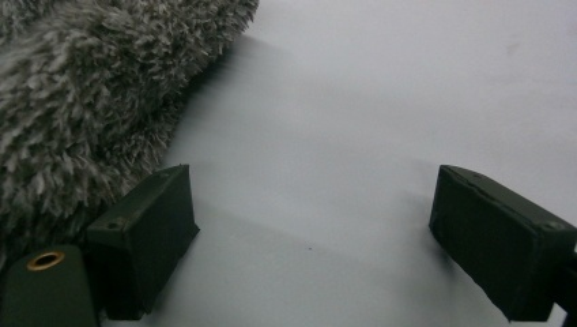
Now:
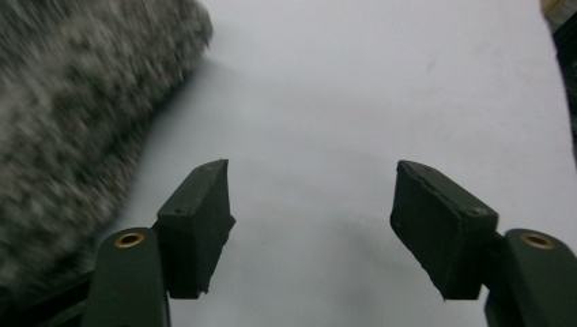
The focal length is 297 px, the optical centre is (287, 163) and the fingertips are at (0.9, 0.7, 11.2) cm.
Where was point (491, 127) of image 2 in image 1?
out of view
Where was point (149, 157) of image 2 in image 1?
[181, 140]
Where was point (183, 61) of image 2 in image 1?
[224, 33]
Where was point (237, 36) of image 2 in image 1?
[286, 14]
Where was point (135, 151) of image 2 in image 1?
[166, 133]
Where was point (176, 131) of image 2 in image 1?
[212, 114]
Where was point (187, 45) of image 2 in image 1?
[229, 14]
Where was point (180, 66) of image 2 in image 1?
[223, 40]
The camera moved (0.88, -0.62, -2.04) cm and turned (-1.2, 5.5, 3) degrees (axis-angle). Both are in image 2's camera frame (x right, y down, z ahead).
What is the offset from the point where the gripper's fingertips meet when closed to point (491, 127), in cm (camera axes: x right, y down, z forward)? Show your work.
In image 1: out of view, so can't triangulate
Estimated depth ≈ 14.3 cm
Right of the camera = (x − centre x) × depth ÷ focal length = (491 − 287) × 14.3 ÷ 297 = 9.8 cm
Down from the camera = (y − centre y) × depth ÷ focal length = (127 − 163) × 14.3 ÷ 297 = -1.7 cm
Offset = (right, down, depth) − fingertips = (9.8, -1.7, 14.3) − (0.9, 0.7, 11.2) = (8.9, -2.4, 3.1) cm
Between the fingers? no
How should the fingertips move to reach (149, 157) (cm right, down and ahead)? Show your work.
In image 1: (181, 140)
Lens distortion: small
Corrected for the turn = (181, 140) rotated by (1.2, -5.5, -3) degrees = (146, 139)
Parallax in y = 139 − 157 = -18 px
Pixels from centre = 139 − 163 = -24 px
Depth = (focal length × move down − pixels from centre × move ahead) ÷ parallax = (297 × (-0.62) − (-24) × (-2.04)) ÷ (-18) = (-184.14 − 48.96) ÷ (-18) = -233.1 ÷ (-18) = 12.9 cm
Right of the camera = (x − centre x) × depth ÷ focal length = (149 − 287) × 12.9 ÷ 297 = -6.0 cm
Down from the camera = (y − centre y) × depth ÷ focal length = (157 − 163) × 12.9 ÷ 297 = -0.3 cm
Offset = (right, down, depth) − fingertips = (-6.0, -0.3, 12.9) − (0.9, 0.7, 11.2) = (-6.9, -1.0, 1.7) cm
Between the fingers? no
